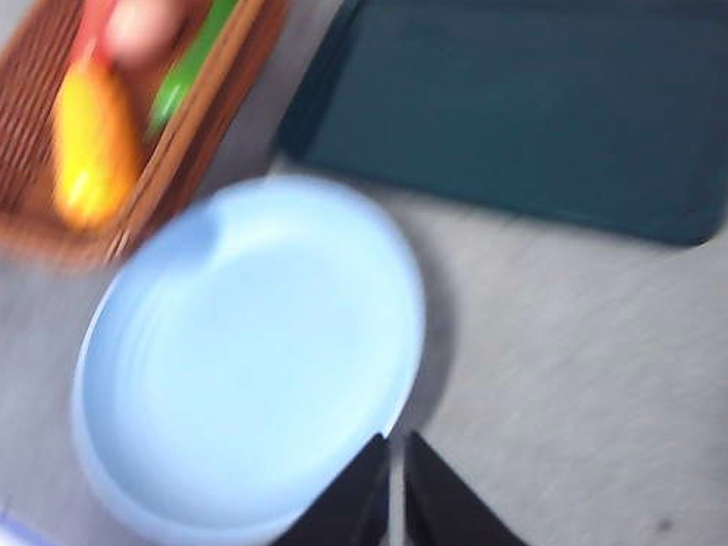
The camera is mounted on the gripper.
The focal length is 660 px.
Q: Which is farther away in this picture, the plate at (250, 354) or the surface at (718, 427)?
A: the plate at (250, 354)
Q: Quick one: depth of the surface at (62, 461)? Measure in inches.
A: approximately 15.1in
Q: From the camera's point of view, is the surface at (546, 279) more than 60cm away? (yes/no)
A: no
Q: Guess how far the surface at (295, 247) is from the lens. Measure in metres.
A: approximately 0.393m
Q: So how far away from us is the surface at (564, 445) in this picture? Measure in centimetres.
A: approximately 29.3cm
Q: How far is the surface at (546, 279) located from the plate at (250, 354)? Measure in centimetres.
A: approximately 16.6cm
